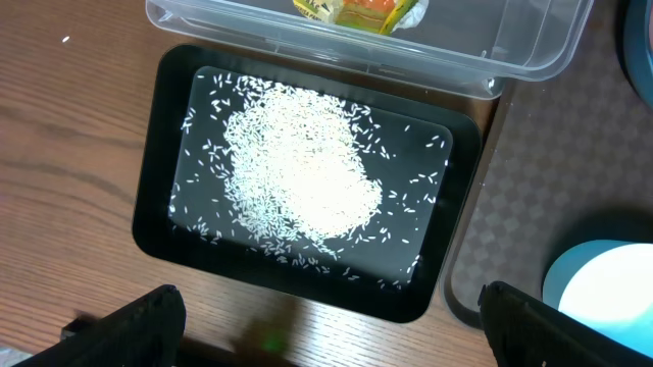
In the gripper's forward direction, the gap from the tips to the black tray at (395, 304) measures 160 millimetres.
From the hand's current position, the black tray at (395, 304) is to the right.
In the gripper frame, the black tray at (395, 304)'s up/down displacement from the approach line is 168 millimetres down.
